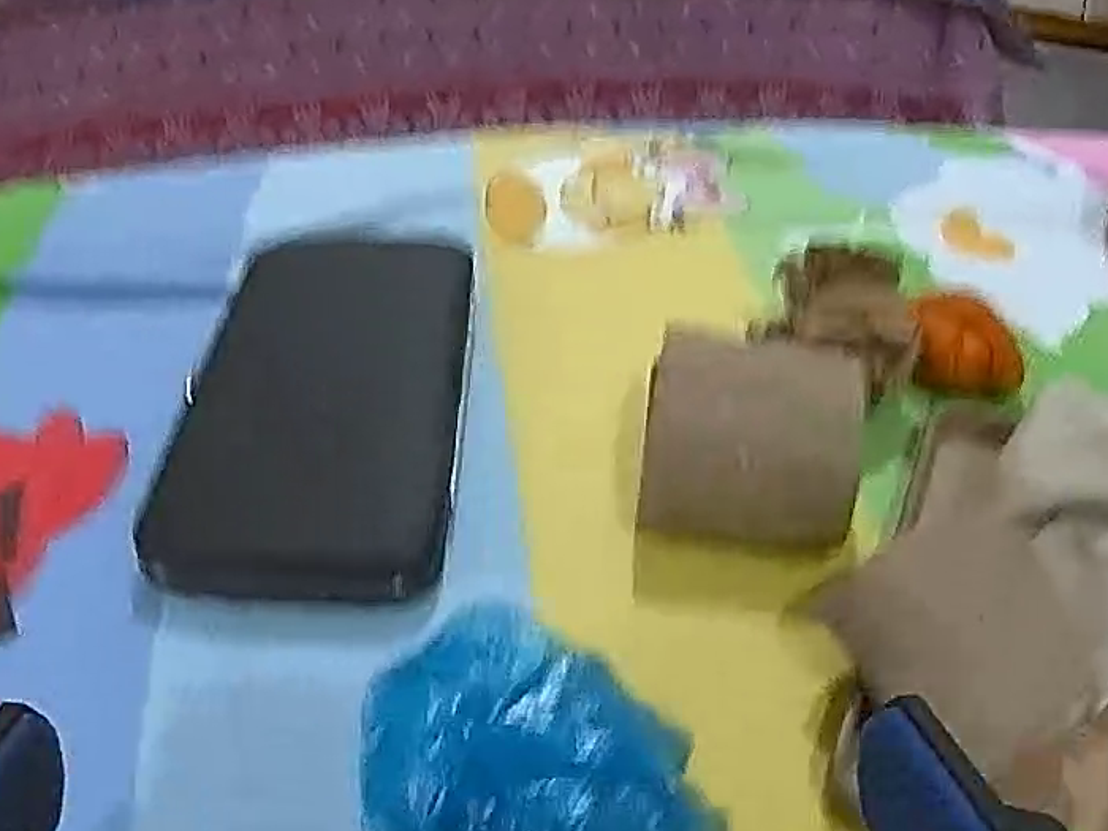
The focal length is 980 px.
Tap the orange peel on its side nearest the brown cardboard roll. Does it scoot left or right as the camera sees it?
right
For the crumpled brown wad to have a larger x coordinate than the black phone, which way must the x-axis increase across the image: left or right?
right
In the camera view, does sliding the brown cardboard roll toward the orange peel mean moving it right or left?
right
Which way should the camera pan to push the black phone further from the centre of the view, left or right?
right
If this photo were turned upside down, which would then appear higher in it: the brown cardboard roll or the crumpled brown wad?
the brown cardboard roll
